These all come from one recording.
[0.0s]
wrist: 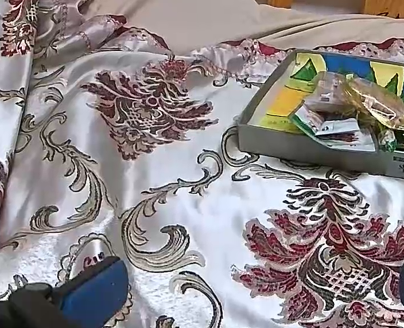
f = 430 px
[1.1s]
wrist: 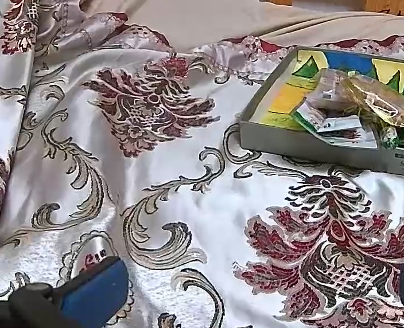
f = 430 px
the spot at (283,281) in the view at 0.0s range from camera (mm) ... 314
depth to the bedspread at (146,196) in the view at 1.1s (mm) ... 389
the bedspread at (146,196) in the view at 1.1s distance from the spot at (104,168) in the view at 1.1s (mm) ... 47
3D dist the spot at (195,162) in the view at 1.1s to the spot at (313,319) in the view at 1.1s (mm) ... 210
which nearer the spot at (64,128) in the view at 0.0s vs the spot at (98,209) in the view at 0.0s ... spot at (98,209) in the view at 0.0s
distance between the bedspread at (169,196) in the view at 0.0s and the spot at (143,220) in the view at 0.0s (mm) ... 38
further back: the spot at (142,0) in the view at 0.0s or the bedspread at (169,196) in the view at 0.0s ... spot at (142,0) in the view at 0.0s
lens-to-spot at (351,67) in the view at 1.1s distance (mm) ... 599
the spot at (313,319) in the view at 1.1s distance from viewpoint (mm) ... 284
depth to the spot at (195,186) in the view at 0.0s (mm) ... 412
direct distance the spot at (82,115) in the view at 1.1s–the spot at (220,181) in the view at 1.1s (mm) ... 161
